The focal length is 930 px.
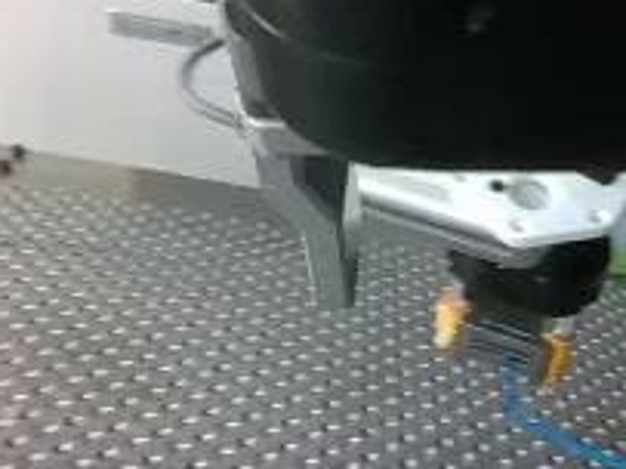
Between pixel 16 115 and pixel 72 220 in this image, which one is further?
pixel 16 115

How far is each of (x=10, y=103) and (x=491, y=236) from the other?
3.343 feet

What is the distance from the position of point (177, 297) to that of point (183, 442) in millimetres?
134

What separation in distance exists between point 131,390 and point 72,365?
0.115 feet

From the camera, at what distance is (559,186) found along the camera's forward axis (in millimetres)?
291

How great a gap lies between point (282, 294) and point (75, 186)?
189mm

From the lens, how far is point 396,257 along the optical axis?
669 millimetres

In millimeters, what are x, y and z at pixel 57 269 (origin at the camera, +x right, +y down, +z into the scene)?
(-150, 21, 586)

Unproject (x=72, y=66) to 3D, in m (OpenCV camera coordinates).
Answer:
(-0.284, -0.201, 1.180)

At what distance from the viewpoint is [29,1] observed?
3.762ft

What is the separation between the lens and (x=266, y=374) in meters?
0.518

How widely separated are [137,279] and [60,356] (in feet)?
0.304

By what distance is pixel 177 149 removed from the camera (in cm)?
122.3

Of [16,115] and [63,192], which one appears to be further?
[16,115]

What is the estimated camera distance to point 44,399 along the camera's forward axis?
477 millimetres

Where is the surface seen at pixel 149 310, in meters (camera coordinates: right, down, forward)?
(-0.093, 0.044, 0.563)

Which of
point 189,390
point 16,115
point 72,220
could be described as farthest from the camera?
point 16,115

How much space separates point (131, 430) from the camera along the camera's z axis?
1.521 feet

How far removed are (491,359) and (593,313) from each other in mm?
228

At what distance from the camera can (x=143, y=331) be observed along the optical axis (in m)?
0.539

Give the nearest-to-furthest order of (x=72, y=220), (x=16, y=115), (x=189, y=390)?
(x=189, y=390)
(x=72, y=220)
(x=16, y=115)

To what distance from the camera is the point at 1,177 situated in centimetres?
68.6
